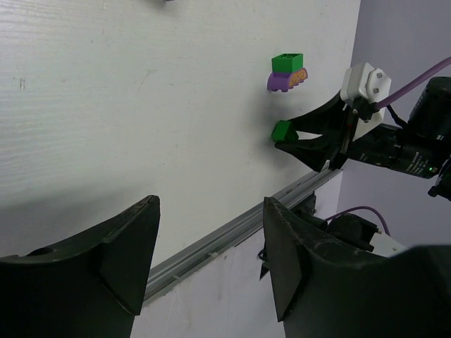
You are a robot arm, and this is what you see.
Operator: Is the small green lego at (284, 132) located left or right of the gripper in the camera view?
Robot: Right
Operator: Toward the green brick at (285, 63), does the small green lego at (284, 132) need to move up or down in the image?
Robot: Up
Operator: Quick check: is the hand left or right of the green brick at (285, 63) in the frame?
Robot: Left
